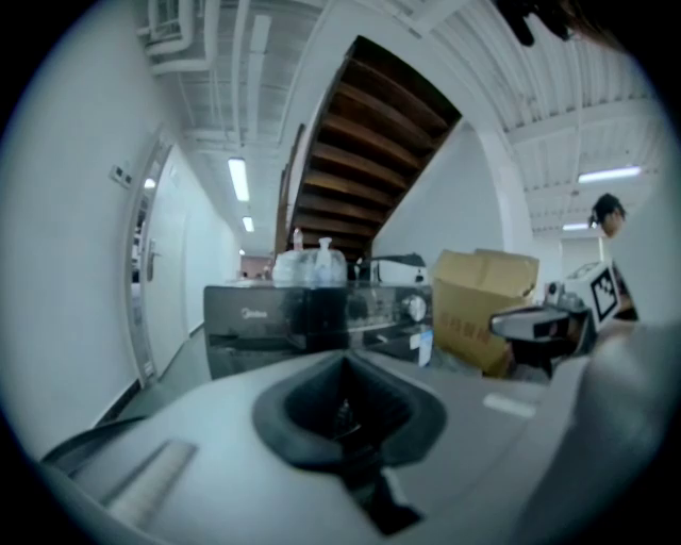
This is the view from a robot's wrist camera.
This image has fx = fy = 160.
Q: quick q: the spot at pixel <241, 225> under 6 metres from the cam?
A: yes
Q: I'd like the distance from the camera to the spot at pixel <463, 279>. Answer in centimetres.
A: 74.3 centimetres
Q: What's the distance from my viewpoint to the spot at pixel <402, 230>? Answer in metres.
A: 1.944 metres
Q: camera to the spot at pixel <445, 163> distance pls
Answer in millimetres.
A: 1341 millimetres
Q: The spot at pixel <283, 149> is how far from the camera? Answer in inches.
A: 60.4 inches
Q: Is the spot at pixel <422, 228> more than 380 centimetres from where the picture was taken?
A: no
